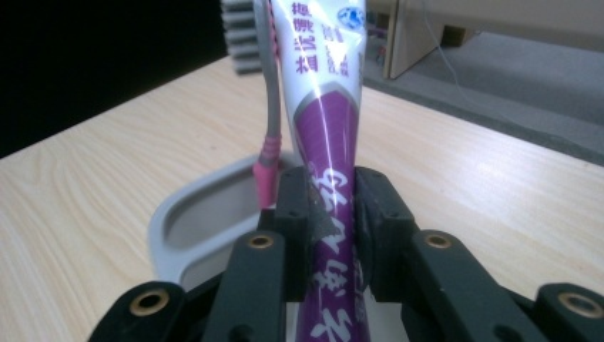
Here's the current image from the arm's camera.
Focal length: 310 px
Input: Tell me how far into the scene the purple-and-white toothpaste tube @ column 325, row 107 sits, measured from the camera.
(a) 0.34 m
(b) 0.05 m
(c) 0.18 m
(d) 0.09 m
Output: d
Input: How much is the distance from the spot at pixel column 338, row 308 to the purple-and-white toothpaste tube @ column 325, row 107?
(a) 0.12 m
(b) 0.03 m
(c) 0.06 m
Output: c
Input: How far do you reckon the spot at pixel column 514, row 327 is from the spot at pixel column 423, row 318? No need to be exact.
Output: 0.02 m
